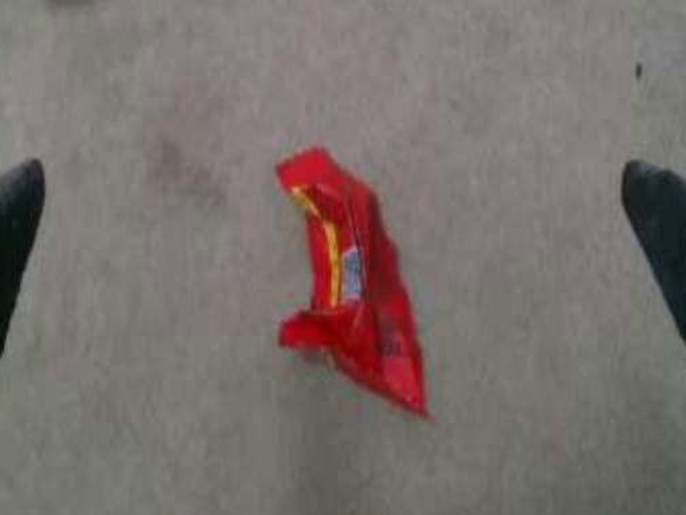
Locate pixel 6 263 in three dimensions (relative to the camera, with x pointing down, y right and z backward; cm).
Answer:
(0.1, -5.4, -10.2)

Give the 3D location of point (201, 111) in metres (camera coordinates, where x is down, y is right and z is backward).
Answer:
(-0.045, -0.058, -0.265)

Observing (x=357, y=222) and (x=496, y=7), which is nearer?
(x=357, y=222)

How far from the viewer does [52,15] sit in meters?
0.267

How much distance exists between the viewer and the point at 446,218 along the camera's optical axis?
0.260m

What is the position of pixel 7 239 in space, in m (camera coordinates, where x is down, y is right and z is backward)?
(-0.002, -0.054, -0.102)

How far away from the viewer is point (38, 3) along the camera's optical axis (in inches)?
10.53

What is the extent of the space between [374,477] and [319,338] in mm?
43

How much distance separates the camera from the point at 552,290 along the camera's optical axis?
0.256 meters

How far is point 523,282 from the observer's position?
0.256m

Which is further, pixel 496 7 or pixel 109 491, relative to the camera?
pixel 496 7

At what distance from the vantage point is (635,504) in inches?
9.54

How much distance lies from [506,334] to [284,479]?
0.090 meters

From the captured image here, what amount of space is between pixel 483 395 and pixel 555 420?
0.025 meters

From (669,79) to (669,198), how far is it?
185 mm

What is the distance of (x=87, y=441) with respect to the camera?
0.239 m

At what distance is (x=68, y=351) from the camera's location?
0.245m

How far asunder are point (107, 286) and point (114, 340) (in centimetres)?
1.6

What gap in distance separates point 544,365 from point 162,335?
0.140 meters

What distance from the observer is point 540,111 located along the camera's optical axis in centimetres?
27.0

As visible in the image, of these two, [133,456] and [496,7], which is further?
[496,7]
